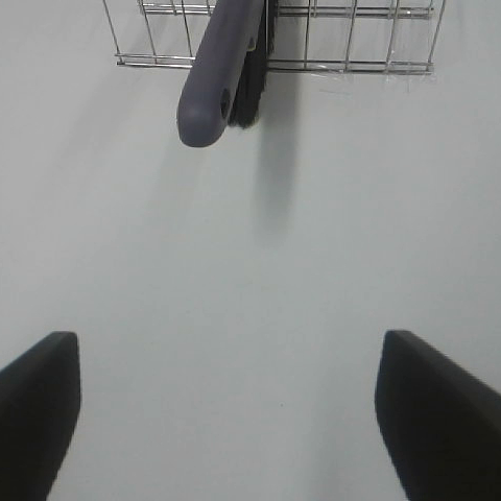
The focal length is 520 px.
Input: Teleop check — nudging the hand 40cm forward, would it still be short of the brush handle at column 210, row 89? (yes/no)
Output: no
